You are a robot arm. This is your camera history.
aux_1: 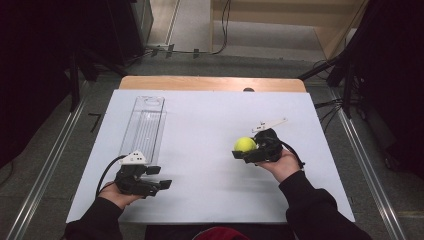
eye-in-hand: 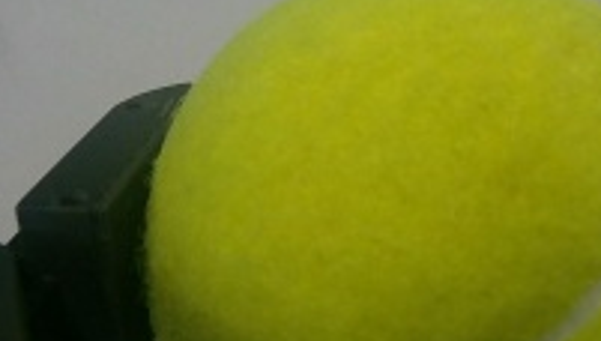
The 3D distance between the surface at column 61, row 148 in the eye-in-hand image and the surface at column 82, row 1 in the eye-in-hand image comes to 2 in.
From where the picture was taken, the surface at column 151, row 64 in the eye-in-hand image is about 9 in away.
